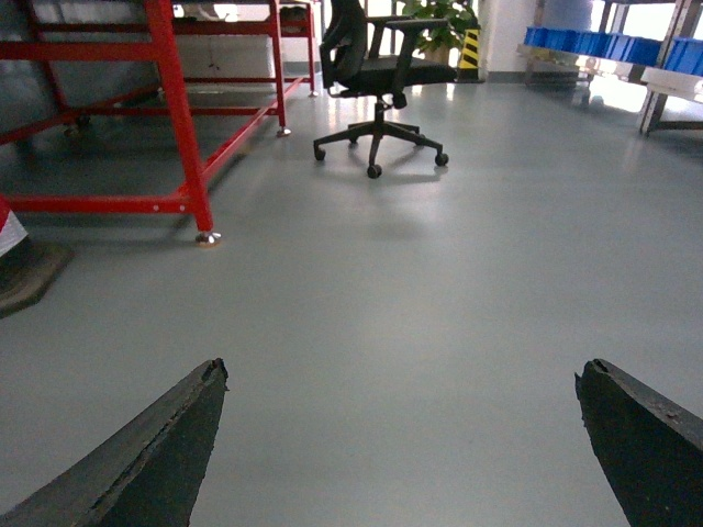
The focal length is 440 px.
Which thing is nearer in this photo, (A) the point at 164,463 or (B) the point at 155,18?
(A) the point at 164,463

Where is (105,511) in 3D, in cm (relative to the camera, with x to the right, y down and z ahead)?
(-3.7, 3.5, 6.4)

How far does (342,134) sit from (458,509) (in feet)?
5.916

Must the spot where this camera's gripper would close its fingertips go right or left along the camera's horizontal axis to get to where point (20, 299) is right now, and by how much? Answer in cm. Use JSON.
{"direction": "left", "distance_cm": 86.0}

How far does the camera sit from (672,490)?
7.3 centimetres

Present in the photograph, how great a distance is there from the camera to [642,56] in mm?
2456

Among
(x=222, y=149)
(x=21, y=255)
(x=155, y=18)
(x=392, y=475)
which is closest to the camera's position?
(x=392, y=475)

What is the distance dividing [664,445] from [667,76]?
2.805 metres

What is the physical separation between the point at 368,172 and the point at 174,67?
3.192ft

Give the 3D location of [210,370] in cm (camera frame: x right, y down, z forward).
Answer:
(-3.2, 2.1, 9.5)

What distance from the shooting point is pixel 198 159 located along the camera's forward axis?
1.285 metres

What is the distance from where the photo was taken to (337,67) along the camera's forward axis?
6.159 feet

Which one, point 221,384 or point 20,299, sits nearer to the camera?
point 221,384

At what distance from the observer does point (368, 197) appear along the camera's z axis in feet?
5.738

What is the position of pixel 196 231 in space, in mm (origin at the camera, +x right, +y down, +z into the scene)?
(-545, -147, 1487)

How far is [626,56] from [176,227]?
8.839 ft

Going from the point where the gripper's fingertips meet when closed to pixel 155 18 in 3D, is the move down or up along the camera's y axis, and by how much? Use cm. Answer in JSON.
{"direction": "up", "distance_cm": 64.5}

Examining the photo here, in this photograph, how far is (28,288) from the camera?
114.5 cm

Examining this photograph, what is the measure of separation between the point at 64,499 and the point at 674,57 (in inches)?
114.13

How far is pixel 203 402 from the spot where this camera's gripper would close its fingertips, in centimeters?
4.2

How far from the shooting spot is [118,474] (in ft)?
0.220

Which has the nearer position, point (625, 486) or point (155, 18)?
point (625, 486)

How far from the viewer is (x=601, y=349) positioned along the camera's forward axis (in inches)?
38.39

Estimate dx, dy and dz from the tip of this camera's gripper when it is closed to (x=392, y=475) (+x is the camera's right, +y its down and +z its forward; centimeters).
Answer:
(4.9, 30.8, 61.9)

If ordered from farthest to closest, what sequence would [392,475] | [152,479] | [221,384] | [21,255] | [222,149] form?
1. [222,149]
2. [21,255]
3. [392,475]
4. [221,384]
5. [152,479]

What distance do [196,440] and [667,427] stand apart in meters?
0.086

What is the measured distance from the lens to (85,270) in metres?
1.273
